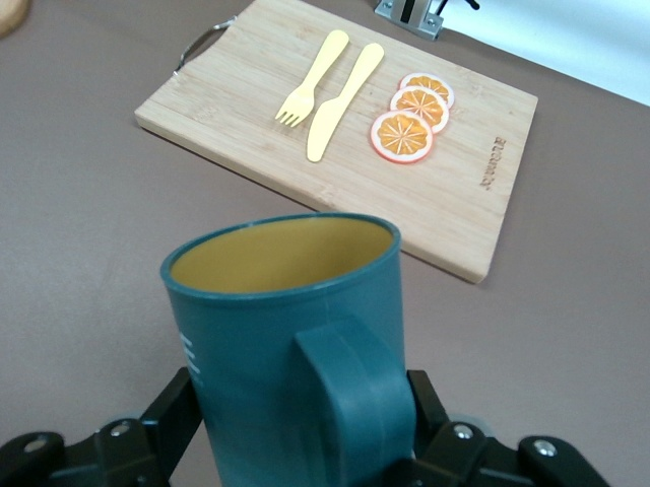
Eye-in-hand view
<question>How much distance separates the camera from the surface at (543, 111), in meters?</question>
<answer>0.432</answer>
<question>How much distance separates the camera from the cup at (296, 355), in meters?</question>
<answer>0.105</answer>
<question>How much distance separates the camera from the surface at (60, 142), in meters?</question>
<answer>0.337</answer>
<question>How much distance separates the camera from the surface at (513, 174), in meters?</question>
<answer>0.359</answer>
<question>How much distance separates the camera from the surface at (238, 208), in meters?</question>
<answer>0.326</answer>
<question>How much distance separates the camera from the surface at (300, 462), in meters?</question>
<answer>0.114</answer>
